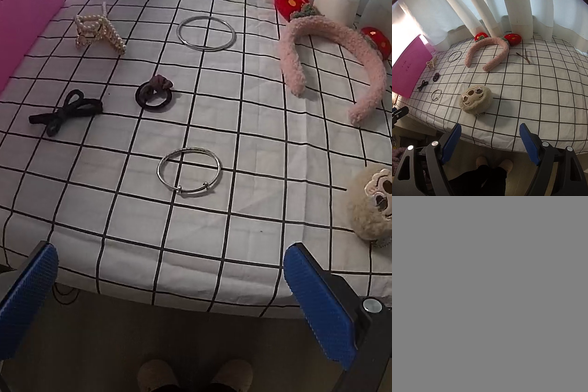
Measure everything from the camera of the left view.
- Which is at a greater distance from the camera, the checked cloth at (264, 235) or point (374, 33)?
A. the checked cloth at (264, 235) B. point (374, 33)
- B.
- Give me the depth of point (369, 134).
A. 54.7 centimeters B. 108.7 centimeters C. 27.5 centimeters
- C.
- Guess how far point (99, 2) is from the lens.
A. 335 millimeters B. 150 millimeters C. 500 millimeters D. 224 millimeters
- A.
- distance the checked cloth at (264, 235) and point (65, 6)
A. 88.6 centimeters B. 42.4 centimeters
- B.
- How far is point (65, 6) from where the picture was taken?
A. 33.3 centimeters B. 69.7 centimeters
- A.
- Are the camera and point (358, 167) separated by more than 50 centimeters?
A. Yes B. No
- B.
